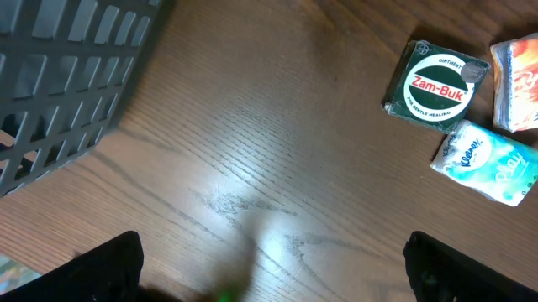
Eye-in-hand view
* **lateral correction for the dark green Zam-Buk tin at (440, 75):** right
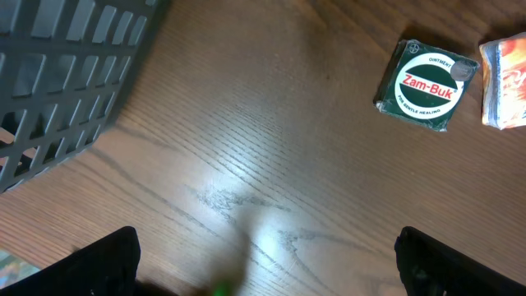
* **lateral correction for the dark green Zam-Buk tin at (430, 73):** right
